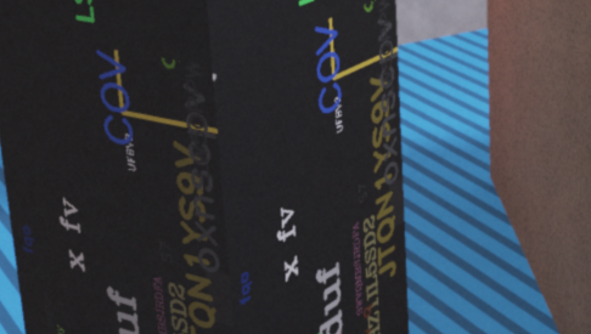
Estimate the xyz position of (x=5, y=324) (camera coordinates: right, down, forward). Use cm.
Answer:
(-11.5, 6.3, 59.3)

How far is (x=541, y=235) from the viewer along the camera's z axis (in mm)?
580

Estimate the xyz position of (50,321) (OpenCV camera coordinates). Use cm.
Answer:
(-6.3, 3.9, 38.0)

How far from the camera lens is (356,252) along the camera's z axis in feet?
1.233

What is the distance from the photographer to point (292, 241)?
0.352 metres

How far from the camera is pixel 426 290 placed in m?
0.599

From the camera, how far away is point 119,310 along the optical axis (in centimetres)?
36.2

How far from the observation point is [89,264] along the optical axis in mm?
364

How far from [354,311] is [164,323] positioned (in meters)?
0.053

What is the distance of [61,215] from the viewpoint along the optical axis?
36.5cm

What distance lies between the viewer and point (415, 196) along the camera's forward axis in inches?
27.41

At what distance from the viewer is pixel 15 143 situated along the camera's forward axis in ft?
1.203

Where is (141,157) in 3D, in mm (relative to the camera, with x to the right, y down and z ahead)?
(-35, -2, 340)
